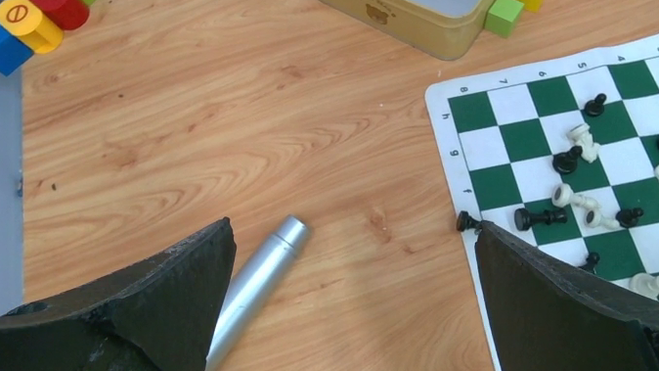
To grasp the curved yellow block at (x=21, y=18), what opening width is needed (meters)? 0.036 m.
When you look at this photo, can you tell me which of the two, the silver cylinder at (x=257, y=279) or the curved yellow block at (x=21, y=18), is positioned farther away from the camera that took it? The curved yellow block.
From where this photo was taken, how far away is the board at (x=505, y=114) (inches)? 15.1 in.
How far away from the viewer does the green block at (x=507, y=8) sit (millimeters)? 394 mm.
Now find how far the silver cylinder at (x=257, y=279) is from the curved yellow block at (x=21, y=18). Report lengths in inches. 15.5 in.
